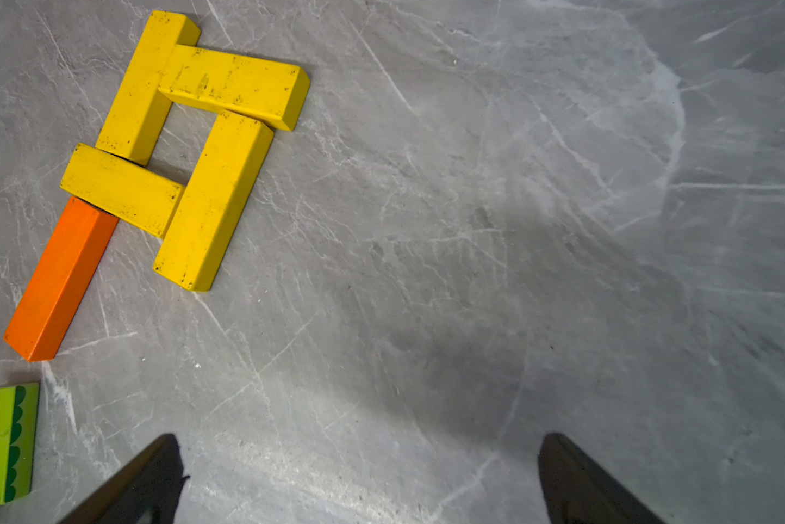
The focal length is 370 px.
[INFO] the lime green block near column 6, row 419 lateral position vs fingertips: left: 8.0 inches
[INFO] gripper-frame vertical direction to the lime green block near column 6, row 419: down
